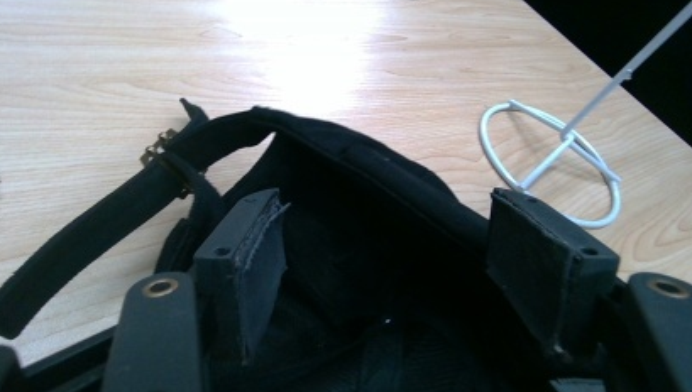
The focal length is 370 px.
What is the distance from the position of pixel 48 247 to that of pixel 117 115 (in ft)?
0.317

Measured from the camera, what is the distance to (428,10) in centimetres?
42.9

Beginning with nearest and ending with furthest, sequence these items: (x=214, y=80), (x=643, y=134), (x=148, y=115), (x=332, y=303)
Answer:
(x=332, y=303) < (x=148, y=115) < (x=214, y=80) < (x=643, y=134)

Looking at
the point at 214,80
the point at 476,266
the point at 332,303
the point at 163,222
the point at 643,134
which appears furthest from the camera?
the point at 643,134

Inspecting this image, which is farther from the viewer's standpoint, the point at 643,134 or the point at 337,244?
the point at 643,134

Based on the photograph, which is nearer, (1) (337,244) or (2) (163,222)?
(1) (337,244)

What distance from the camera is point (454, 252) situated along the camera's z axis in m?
0.113

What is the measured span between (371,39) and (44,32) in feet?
0.809

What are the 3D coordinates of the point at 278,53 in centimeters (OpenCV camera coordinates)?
(-5.3, -11.3, 28.9)

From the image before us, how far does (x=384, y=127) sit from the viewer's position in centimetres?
27.6

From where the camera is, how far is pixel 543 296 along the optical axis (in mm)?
76

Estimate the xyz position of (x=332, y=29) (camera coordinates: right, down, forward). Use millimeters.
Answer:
(-12, -153, 335)

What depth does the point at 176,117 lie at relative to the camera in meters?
0.220

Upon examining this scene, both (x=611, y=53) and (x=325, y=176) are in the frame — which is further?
(x=611, y=53)

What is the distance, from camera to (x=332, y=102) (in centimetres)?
27.3

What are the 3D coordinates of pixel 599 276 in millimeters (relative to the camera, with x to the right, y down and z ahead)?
(47, 15, 68)

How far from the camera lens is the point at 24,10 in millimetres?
231

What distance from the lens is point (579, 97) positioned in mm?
420

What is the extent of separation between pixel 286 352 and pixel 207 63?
8.22 inches

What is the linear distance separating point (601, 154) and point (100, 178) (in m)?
0.414

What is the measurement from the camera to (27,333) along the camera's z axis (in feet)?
0.424

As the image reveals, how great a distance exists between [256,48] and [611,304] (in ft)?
0.925

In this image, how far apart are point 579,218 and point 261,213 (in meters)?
0.285
